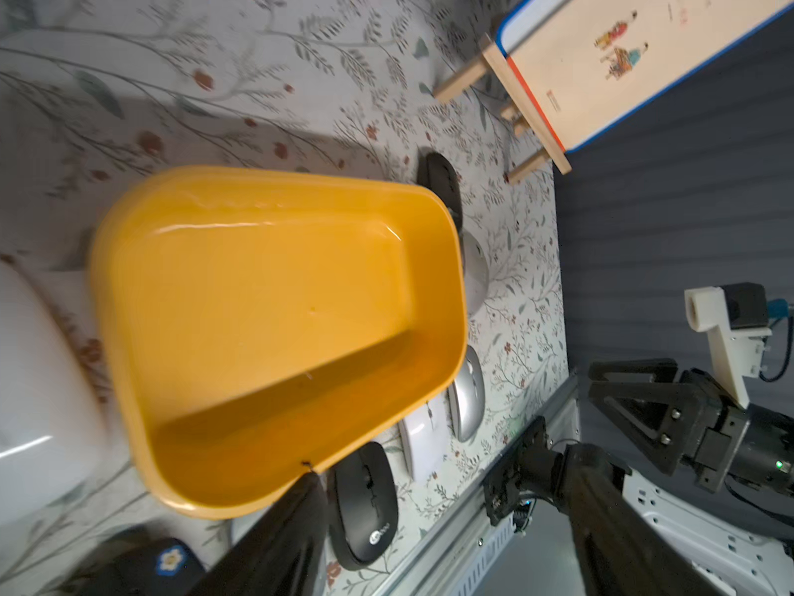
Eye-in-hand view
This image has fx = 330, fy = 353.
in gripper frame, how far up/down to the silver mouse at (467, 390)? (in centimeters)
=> 18.2 cm down.
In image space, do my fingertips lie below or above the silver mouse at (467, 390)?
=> Below.
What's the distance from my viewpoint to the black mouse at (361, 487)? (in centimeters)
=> 27.2 cm.
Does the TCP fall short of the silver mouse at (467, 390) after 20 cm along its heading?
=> Yes.
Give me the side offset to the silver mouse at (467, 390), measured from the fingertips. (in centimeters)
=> 2.7 cm to the right.
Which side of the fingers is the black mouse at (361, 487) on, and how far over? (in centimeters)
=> 6.7 cm to the left.
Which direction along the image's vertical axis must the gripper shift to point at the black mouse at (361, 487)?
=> Down.
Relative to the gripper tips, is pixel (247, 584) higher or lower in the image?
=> Lower.
